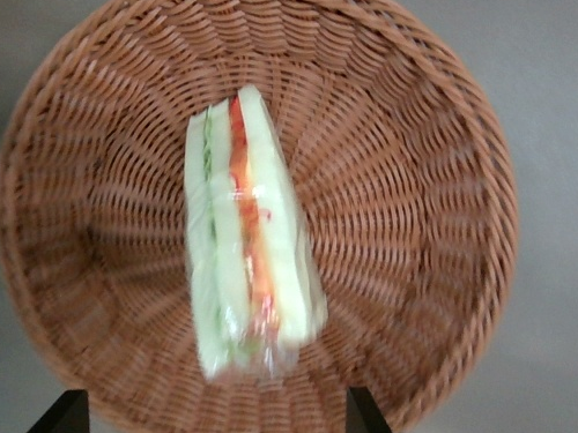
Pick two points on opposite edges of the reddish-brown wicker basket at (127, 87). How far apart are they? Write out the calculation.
Actual size: about 28.9 cm
Edge pixels: (23, 324), (486, 104)
Size in pixels = sqrt((486 - 23)^2 + (324 - 104)^2) = 513 px
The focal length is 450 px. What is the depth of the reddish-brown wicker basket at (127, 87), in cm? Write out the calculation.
Distance from the camera = focal length * actual size / size in pixels = 450 * 28.9 / 513 = 25.4 cm
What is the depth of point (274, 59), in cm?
27.1
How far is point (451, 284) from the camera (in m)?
0.266
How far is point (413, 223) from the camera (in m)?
0.285
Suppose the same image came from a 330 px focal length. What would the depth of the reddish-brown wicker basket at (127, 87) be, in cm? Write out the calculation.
Distance from the camera = focal length * actual size / size in pixels = 330 * 28.9 / 513 = 18.6 cm
